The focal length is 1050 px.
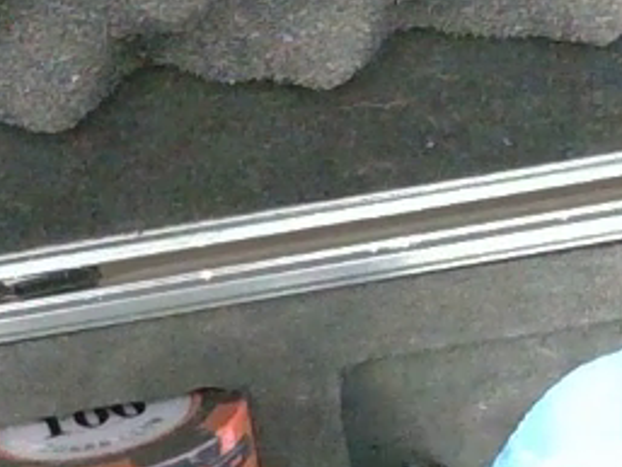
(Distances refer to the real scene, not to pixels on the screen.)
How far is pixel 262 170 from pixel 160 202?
1.3cm

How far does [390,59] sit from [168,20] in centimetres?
3.1

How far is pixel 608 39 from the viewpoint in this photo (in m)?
0.129

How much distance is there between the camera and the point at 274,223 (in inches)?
4.92

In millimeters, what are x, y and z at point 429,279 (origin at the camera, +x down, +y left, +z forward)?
(6, -14, 136)

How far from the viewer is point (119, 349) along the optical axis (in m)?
0.131

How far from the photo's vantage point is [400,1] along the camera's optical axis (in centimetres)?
12.7

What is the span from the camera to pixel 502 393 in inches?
6.04

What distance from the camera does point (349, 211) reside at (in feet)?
0.413

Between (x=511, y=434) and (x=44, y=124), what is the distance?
0.081 meters

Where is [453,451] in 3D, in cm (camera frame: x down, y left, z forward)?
(3.1, -2.0, 15.4)

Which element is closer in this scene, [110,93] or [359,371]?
[110,93]

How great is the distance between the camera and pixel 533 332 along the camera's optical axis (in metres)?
0.140

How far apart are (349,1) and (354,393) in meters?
0.056

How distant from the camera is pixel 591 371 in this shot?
158mm

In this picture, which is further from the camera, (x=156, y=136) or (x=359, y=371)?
(x=359, y=371)

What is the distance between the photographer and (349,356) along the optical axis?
0.136m

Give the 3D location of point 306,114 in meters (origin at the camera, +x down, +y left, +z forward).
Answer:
(-0.014, 0.001, 0.127)

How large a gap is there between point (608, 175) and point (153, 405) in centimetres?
6.3

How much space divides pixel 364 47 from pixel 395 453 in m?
0.060
